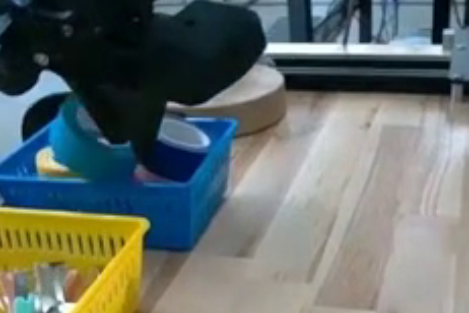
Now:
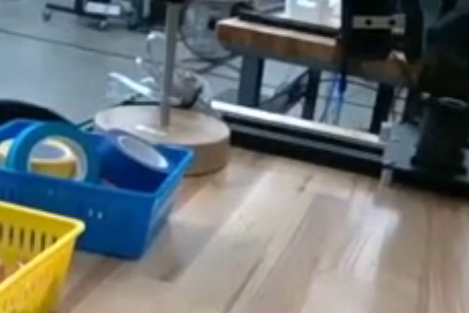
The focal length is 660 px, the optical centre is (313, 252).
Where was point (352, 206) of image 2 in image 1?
[425, 133]
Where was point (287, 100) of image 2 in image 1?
[341, 18]
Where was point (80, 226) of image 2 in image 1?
[143, 223]
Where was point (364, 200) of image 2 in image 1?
[437, 123]
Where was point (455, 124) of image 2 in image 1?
out of view
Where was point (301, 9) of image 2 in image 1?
out of view
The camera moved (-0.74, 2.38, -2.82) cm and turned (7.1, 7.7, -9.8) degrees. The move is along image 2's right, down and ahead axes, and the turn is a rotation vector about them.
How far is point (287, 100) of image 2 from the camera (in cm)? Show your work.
Same point in image 1: (341, 18)
Lens distortion: small
Without the rotation = (341, 18) rotated by (-7.1, -7.7, 9.8) degrees = (284, 107)
Parallax in y = 107 − 100 = 7 px, too small to triangulate
Estimated depth ≈ 214.6 cm
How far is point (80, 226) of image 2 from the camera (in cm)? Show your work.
Same point in image 1: (143, 223)
Lens distortion: small
Without the rotation = (143, 223) rotated by (-7.1, -7.7, 9.8) degrees = (46, 268)
Parallax in y = 268 − 226 = 42 px
Pixels from centre = 268 − 252 = 16 px
Depth = (focal length × move down − pixels from centre × move ahead) / parallax = (660 × 2.38 − 16 × (-2.82)) / 42 = (1570.8 − (-45.12)) / 42 = 1615.92 / 42 = 38.5 cm
